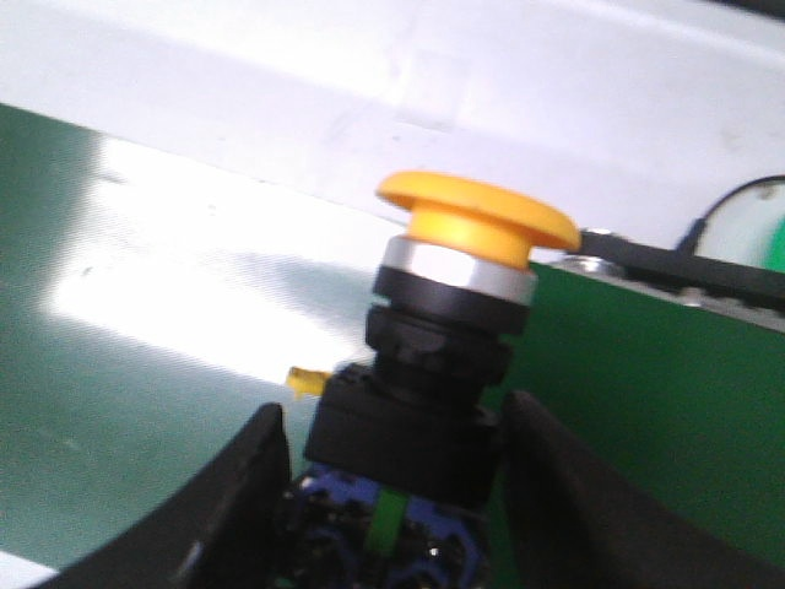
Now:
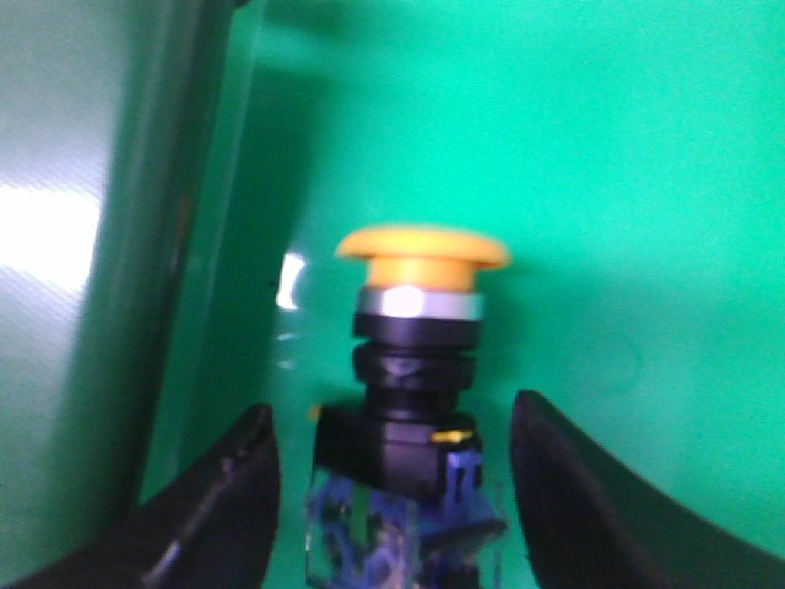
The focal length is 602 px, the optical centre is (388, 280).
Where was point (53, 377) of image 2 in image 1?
out of view
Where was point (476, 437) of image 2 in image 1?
moved
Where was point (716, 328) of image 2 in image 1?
out of view
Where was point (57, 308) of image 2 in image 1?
out of view
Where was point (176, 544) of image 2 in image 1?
on the gripper
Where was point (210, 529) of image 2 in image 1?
on the gripper
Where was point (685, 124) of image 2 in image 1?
out of view
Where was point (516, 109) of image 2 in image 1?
out of view
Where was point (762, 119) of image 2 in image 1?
out of view
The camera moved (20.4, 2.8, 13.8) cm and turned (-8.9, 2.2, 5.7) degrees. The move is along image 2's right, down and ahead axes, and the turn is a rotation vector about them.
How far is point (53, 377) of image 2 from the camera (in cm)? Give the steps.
Same point in image 1: out of view, so can't triangulate
Estimated depth ≈ 9.2 cm
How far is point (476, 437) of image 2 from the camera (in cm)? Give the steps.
Same point in image 1: it moved, so can't triangulate
Estimated depth ≈ 11.3 cm
